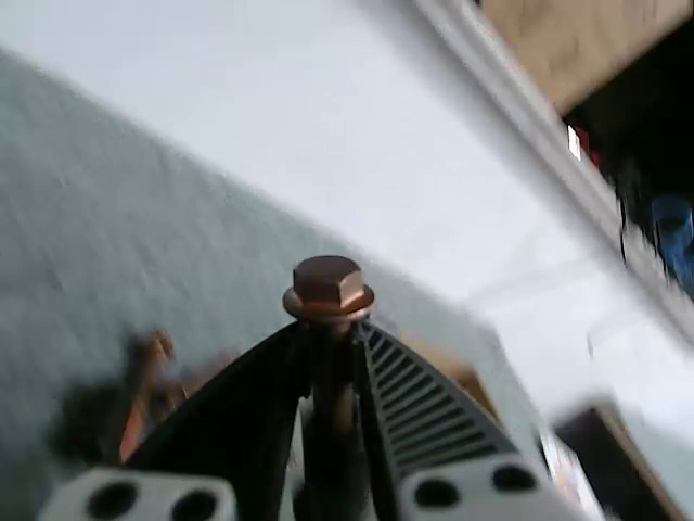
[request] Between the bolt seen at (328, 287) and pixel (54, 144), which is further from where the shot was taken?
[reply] pixel (54, 144)
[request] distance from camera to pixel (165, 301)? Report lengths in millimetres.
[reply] 284 mm
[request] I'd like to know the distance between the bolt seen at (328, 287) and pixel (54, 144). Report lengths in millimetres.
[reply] 270 mm
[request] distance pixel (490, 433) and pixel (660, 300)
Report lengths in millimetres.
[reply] 983 mm
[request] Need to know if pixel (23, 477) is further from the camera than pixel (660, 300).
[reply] no
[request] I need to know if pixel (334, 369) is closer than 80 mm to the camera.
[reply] no
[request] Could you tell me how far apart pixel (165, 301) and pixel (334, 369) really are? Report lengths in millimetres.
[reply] 193 mm
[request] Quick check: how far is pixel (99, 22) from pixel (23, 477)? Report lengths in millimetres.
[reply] 348 mm
